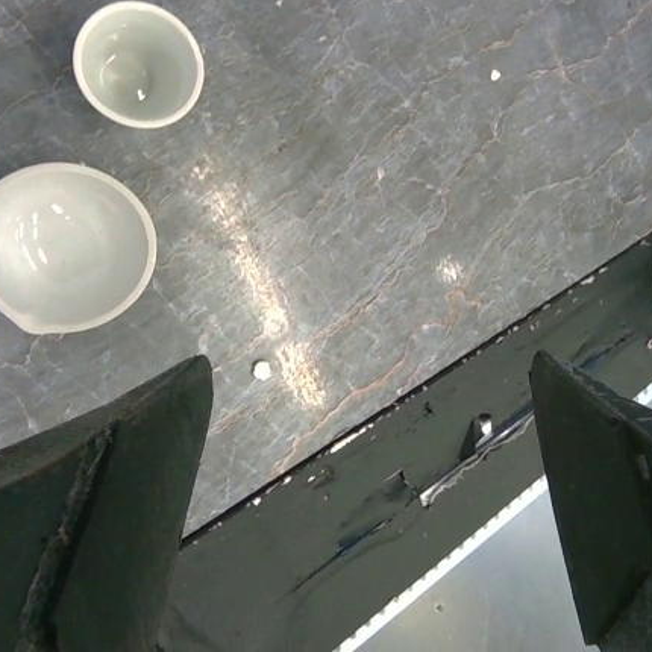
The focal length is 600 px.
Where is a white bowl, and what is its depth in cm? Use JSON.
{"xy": [59, 243], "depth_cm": 22.9}
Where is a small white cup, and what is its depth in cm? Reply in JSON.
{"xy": [137, 61], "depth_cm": 24.9}
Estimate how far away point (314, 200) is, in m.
0.30
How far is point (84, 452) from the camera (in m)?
0.09
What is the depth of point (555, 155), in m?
0.38
